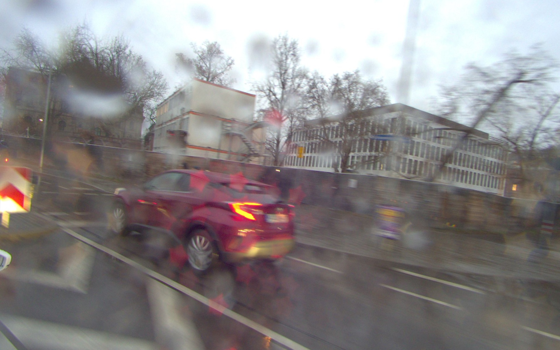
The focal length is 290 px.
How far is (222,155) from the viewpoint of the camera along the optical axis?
2651 centimetres

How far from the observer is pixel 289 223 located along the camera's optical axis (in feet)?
14.8

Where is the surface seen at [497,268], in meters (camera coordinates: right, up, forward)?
(5.71, -2.18, 7.60)

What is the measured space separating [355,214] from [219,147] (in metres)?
15.3

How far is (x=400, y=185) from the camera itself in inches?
570

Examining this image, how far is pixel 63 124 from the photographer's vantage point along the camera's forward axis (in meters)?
5.36

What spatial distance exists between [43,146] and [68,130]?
48cm

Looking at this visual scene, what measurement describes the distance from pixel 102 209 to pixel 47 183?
99cm

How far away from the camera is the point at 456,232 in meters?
13.8

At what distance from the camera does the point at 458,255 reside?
8.66 metres

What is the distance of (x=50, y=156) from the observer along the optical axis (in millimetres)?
5290

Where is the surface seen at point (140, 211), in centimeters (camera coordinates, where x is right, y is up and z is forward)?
(-260, -52, 531)

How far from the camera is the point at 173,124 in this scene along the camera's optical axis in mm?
29834

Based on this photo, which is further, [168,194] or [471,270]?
[471,270]

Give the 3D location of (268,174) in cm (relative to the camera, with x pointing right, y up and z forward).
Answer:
(-94, 59, 2081)

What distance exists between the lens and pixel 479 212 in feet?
50.8

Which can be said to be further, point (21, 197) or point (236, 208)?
point (21, 197)

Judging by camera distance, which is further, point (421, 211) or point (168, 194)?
point (421, 211)

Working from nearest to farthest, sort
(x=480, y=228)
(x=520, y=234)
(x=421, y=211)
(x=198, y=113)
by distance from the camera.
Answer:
(x=421, y=211), (x=480, y=228), (x=520, y=234), (x=198, y=113)

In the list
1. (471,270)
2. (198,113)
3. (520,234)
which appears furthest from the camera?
(198,113)

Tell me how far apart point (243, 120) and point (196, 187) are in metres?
23.5

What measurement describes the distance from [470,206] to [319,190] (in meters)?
7.83

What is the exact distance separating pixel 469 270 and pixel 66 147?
30.5 ft
